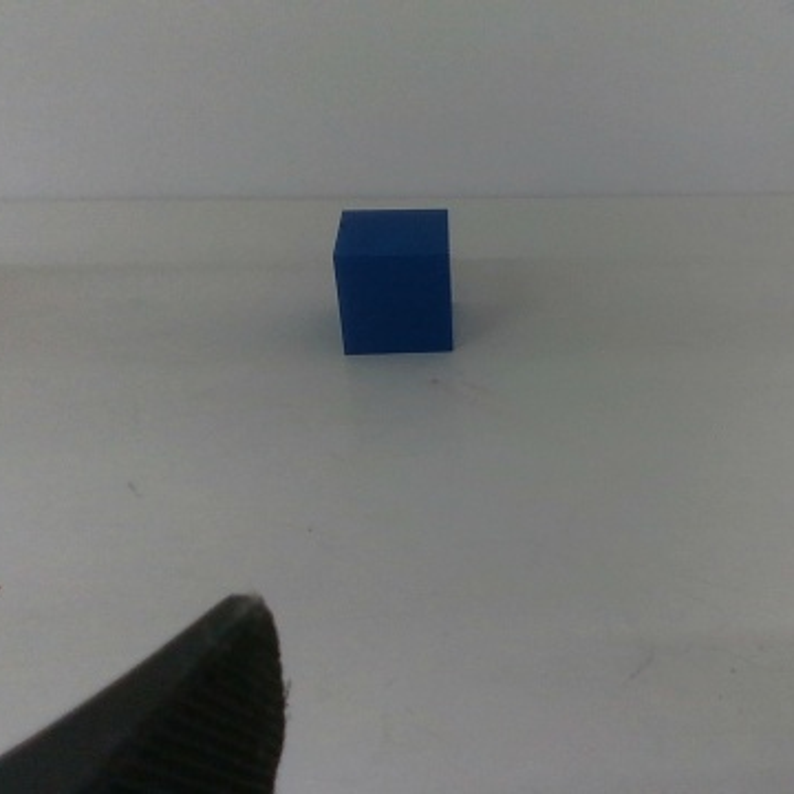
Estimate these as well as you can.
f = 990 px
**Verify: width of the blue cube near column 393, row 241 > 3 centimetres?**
yes

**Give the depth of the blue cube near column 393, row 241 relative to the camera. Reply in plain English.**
Along the camera's viewing axis, the blue cube near column 393, row 241 is 45.3 centimetres out.

